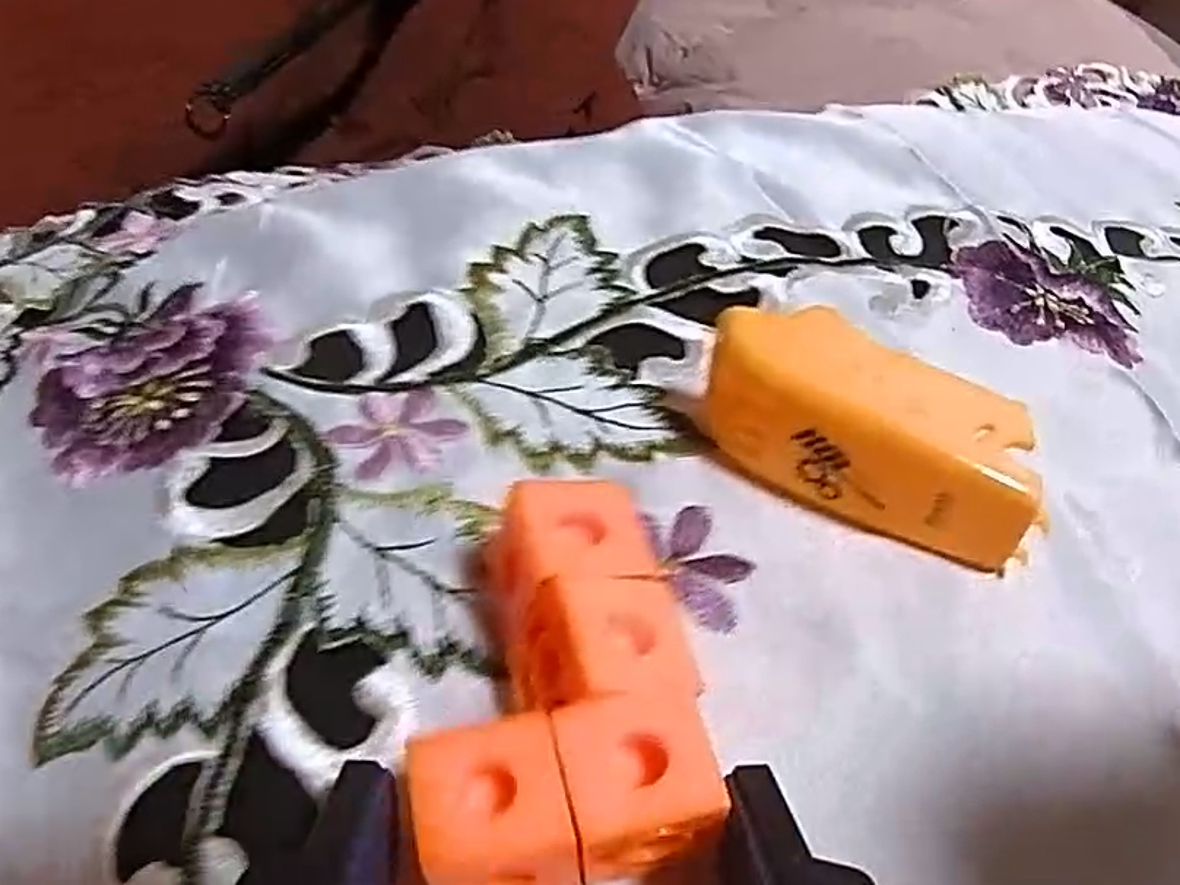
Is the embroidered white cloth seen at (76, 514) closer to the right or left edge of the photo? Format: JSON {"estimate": "left"}
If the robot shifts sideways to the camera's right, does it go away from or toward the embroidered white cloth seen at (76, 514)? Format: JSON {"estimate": "away from"}
